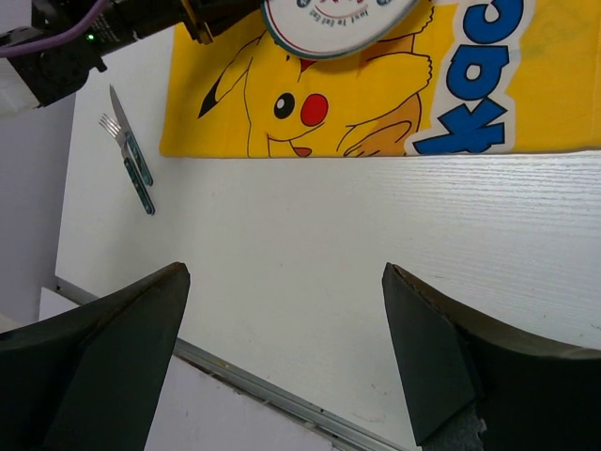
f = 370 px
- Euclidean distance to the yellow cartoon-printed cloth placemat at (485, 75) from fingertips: 26.0 centimeters
